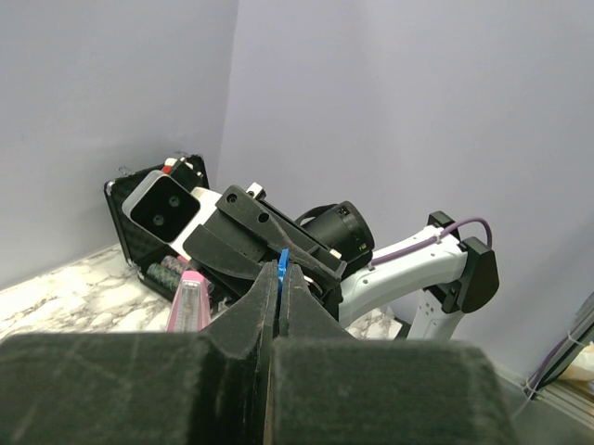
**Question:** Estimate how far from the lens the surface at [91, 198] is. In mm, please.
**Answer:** 841

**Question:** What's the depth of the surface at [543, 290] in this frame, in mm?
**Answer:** 788

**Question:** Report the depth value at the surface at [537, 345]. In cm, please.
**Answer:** 83.4

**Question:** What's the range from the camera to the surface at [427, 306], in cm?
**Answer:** 51.0

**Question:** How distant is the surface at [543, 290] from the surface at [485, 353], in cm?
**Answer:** 22.8

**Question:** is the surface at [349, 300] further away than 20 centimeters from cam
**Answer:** Yes

